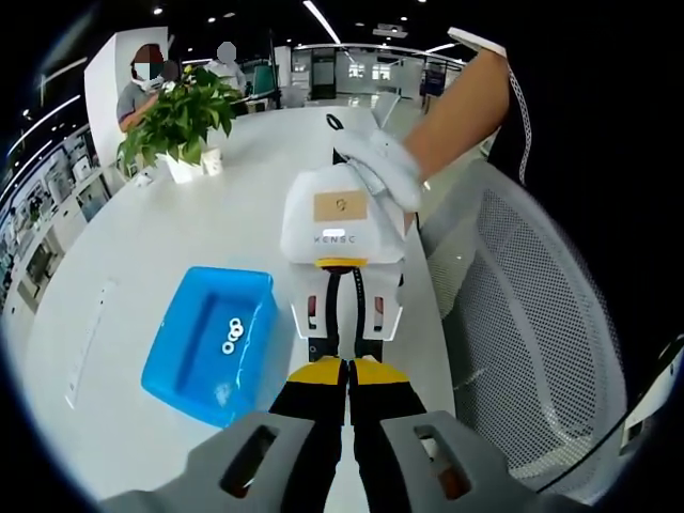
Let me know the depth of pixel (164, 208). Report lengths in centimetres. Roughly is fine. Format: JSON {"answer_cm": 43}
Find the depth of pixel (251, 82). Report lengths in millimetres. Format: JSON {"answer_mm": 1141}
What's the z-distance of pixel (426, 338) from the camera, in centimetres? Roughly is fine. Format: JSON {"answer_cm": 24}
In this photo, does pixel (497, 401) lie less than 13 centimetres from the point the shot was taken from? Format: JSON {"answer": false}
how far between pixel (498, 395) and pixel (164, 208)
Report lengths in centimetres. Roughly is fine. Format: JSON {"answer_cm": 74}
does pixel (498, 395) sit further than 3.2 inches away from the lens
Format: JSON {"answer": true}
